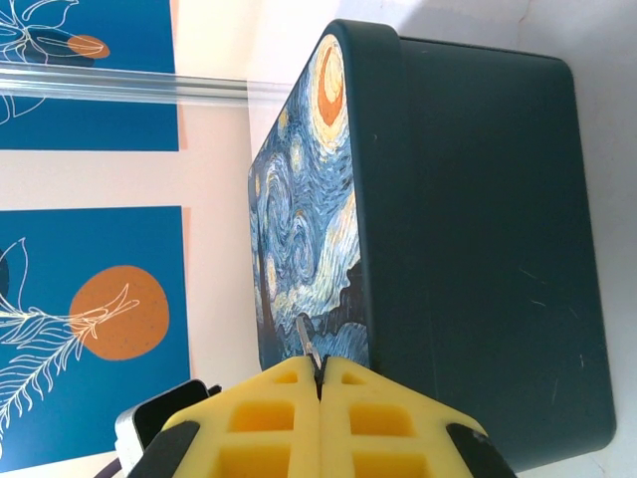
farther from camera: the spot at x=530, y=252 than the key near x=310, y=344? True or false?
False
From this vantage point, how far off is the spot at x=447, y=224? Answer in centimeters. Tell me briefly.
The distance between the lens and the spot at x=447, y=224 is 10.1 cm.
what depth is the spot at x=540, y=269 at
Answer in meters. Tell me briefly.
The distance between the lens and the spot at x=540, y=269 is 0.108 m.
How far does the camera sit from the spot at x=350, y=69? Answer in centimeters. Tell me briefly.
The estimated depth of the spot at x=350, y=69 from the camera is 9.5 cm.
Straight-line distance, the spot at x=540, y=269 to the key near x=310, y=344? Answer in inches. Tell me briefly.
The estimated distance from the key near x=310, y=344 to the spot at x=540, y=269 is 3.0 in.
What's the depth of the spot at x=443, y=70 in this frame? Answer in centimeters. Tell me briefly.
The camera sees the spot at x=443, y=70 at a depth of 10.4 cm.
